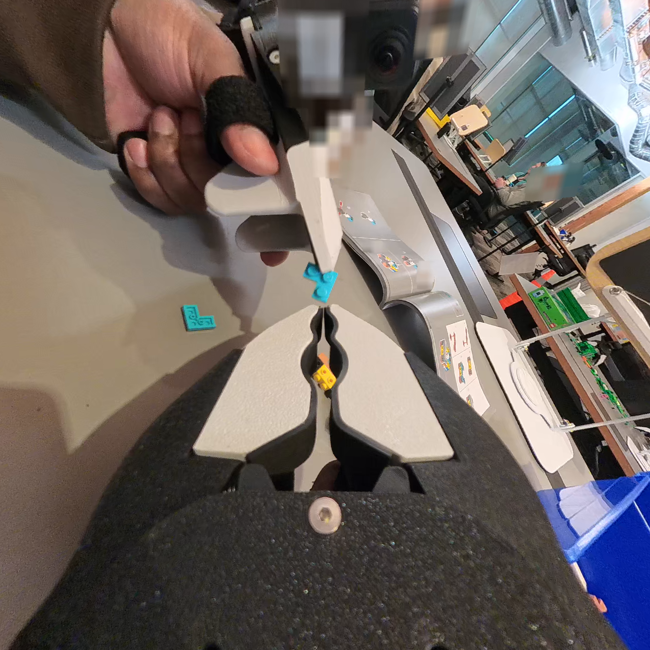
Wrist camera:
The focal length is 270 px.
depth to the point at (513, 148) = 140.9 inches
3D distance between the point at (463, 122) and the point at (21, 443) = 129.0 inches
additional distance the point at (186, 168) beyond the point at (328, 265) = 0.9 inches
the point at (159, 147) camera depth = 5.8 inches
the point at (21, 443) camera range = 4.2 inches
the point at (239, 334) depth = 7.3 inches
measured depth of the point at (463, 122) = 96.1 inches
